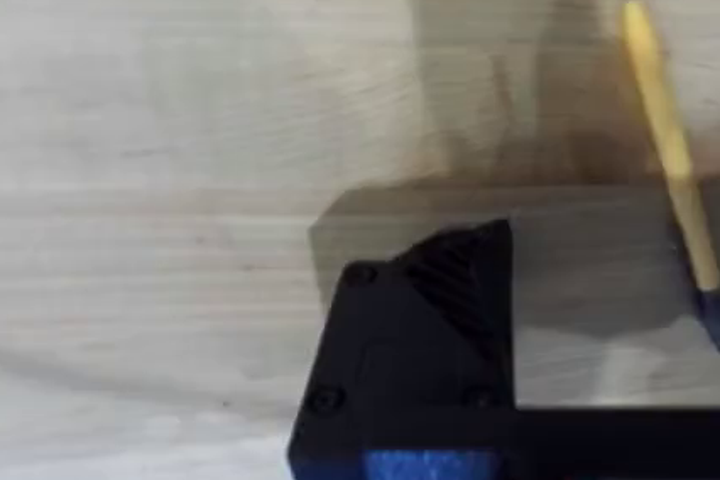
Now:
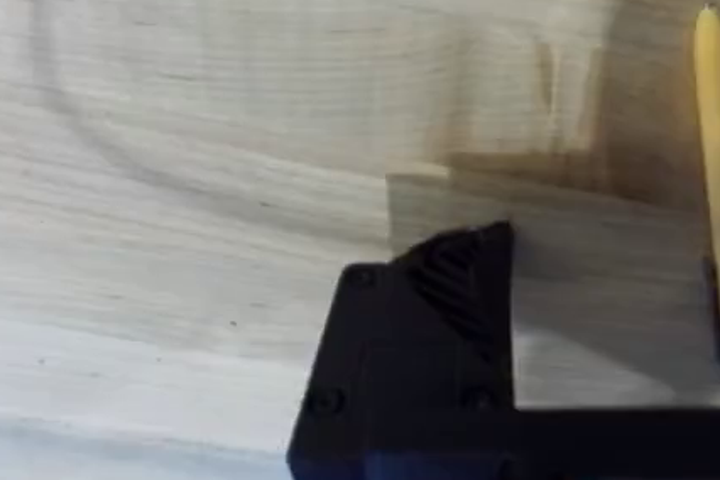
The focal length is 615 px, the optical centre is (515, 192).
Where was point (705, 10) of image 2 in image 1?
[629, 4]
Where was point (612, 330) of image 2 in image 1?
[601, 311]
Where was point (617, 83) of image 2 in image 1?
[564, 80]
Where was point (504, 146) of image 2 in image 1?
[474, 157]
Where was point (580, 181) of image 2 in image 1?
[548, 176]
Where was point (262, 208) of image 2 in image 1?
[245, 271]
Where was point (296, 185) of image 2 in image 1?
[277, 239]
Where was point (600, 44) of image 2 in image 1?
[543, 48]
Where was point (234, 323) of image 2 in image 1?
[229, 402]
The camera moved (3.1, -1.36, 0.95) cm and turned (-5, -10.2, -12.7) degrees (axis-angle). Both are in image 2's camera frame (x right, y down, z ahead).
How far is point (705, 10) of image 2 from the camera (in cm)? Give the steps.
Match in image 1: (629, 4)
Lens distortion: small
With the camera's turn undone = (629, 4) rotated by (5, 10.2, 12.7) degrees = (801, -24)
Shift in x = 801 - 705 = 96 px
Pixels from centre = 801 - 515 = 286 px
Depth = (focal length * move right - pixels from centre * move ahead) / shift = (615 * 3.1 - 286 * 0.95) / 96 = (1906.5 - 271.7) / 96 = 1634.8 / 96 = 17.0 cm
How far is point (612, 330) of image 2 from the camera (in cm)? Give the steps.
Match in image 1: (601, 311)
Lens distortion: small
With the camera's turn undone = (601, 311) rotated by (5, 10.2, 12.7) degrees = (690, 288)
Shift in x = 690 - 612 = 78 px
Pixels from centre = 690 - 515 = 175 px
Depth = (focal length * move right - pixels from centre * move ahead) / shift = (615 * 3.1 - 175 * 0.95) / 78 = (1906.5 - 166.25) / 78 = 1740.25 / 78 = 22.3 cm
